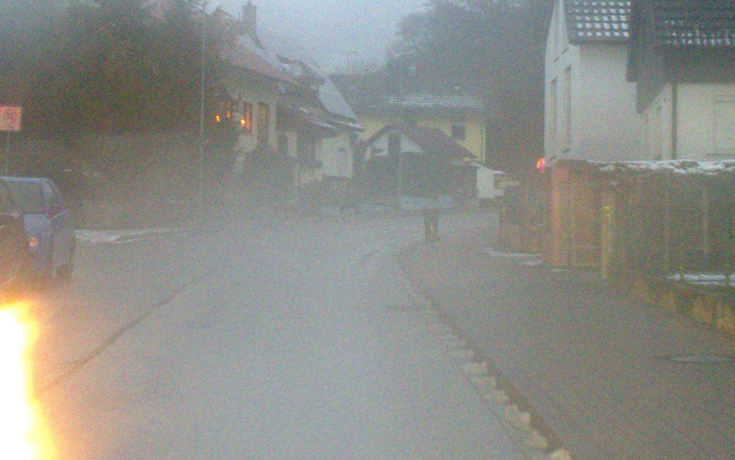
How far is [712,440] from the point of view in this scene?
9.53 meters

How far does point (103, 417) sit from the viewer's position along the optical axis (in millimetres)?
10940

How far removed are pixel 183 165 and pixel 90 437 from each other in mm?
53543

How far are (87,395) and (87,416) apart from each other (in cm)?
126

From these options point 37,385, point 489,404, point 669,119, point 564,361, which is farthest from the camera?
point 669,119

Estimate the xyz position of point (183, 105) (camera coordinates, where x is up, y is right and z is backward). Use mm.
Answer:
(4287, -6385, -64075)

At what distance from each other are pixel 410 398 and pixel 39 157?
36212 mm

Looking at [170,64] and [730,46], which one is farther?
[170,64]

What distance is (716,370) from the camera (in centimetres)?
1269

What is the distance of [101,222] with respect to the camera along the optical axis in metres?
46.7

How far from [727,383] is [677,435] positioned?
2.50 metres

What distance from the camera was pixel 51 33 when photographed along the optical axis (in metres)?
55.0

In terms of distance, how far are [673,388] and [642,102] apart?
121 ft

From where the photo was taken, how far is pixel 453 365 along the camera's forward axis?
14355 millimetres

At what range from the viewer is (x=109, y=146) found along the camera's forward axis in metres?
52.0

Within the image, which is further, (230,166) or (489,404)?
(230,166)

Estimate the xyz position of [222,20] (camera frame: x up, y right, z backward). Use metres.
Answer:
(7.45, -5.20, -66.17)

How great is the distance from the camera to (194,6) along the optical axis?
2601 inches

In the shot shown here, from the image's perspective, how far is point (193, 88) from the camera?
63649mm

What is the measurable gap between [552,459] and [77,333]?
789 centimetres

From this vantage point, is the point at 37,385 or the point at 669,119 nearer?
the point at 37,385

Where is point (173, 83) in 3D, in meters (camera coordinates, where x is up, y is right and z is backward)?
(5.00, -6.68, -63.67)

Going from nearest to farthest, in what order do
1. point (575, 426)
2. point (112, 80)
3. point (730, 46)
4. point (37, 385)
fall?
point (575, 426) → point (37, 385) → point (730, 46) → point (112, 80)
